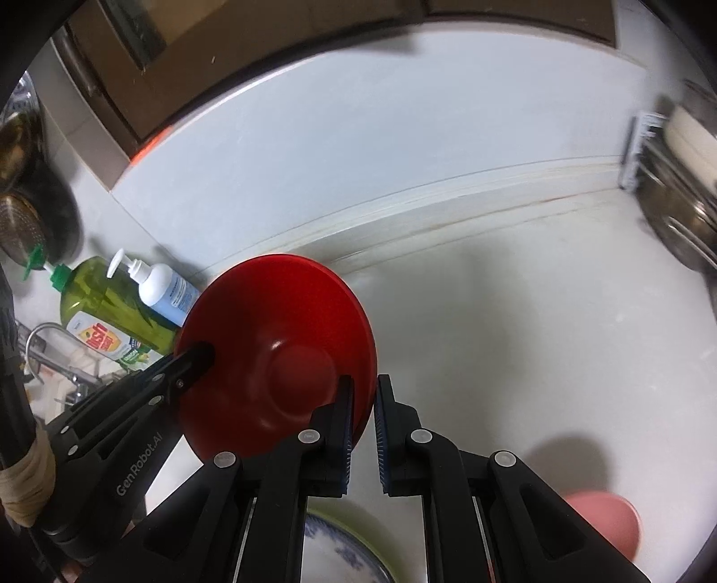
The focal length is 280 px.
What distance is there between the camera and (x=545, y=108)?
0.677 feet

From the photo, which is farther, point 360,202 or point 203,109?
point 360,202

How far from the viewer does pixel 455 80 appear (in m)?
0.189

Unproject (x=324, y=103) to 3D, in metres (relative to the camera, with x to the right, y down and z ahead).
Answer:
(-0.035, -0.189, 0.201)

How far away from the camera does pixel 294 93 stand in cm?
18.7

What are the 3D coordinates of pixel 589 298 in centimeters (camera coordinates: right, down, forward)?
(25.7, -1.2, 23.7)

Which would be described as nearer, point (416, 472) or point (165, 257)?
point (416, 472)

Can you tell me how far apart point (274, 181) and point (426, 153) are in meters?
0.167

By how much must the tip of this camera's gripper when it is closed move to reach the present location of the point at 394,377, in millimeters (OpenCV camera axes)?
(29, 31, 136)

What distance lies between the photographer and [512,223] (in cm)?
31.2

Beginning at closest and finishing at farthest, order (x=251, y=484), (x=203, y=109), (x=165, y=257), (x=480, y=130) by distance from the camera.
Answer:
(x=251, y=484) < (x=203, y=109) < (x=480, y=130) < (x=165, y=257)

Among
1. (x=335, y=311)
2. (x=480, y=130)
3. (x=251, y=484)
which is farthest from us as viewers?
(x=480, y=130)

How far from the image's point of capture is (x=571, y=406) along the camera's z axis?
0.195 m

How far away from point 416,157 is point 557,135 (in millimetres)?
204

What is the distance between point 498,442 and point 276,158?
345 mm

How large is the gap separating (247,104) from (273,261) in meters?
0.175

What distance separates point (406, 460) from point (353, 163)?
0.275 m

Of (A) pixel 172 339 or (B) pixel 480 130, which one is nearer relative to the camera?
(B) pixel 480 130

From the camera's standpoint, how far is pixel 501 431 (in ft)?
0.687

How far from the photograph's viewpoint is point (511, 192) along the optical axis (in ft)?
0.988

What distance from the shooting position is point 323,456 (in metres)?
0.076

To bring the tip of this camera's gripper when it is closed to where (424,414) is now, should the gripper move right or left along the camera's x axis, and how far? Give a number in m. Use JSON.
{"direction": "right", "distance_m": 0.055}

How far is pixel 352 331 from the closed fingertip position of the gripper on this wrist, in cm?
2.8

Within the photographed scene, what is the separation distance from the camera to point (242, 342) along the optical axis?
0.538ft

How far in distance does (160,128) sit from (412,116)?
0.935 ft

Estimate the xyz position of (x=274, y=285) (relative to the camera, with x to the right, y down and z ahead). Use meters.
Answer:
(-0.051, -0.013, 0.152)

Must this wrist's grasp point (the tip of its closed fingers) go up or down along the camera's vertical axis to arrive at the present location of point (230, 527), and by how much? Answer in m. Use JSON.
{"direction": "down", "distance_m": 0.019}
